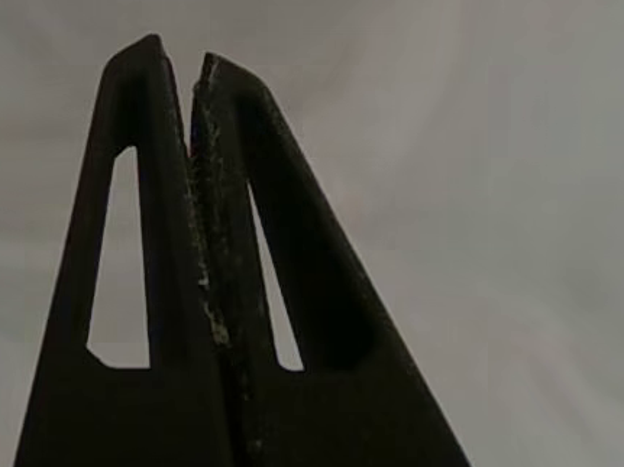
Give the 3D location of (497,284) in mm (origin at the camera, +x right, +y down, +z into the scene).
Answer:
(51, 14, 285)

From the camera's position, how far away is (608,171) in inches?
11.53

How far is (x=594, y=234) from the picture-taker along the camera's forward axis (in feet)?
0.95

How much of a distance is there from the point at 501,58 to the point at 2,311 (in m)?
0.17

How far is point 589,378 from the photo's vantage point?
0.912 ft

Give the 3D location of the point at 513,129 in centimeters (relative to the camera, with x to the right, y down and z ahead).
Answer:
(5.9, -3.2, 29.7)

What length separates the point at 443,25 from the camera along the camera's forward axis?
30.6 centimetres

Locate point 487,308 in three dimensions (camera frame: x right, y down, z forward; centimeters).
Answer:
(4.7, 2.0, 28.3)

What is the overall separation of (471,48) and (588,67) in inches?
1.34

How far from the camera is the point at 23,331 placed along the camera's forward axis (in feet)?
0.93

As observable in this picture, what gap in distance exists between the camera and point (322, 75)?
0.30 m

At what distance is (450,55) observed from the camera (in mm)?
303

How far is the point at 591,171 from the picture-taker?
293mm

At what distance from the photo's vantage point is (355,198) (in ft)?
0.96
